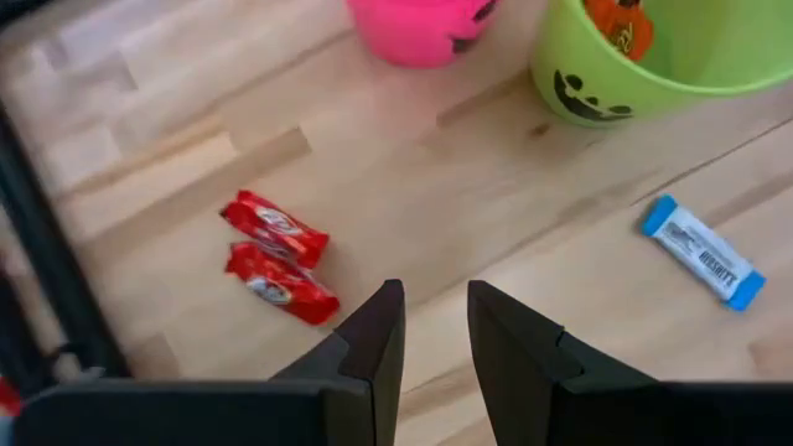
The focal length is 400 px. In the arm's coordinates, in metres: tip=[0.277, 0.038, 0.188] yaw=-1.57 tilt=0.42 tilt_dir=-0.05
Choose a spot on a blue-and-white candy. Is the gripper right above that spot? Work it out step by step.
Blue-and-white candy: at (703, 252)
Going straight down, the gripper lands at: (408, 270)
Gap right in the image ~ 0.217 m
Gap up in the image ~ 0.013 m
Image right, in the arm's axes = (cos(yaw), sin(yaw)) = (cos(-1.57), sin(-1.57)) = (0.001, -1.000)
Image up, in the arm's axes = (-sin(yaw), cos(yaw)) = (1.000, 0.001)
Move = gap right * image right + gap up * image up = 0.217 * (0.001, -1.000) + 0.013 * (1.000, 0.001) = (0.013, -0.217) m
Target = tip + move = (0.277, 0.038) + (0.013, -0.217) = (0.290, -0.179) m
Length of the move = sqrt(0.013**2 + (-0.217)**2) = 0.217 m
Lined up (within 0.02 m)? 0.217 >= 0.02, so no
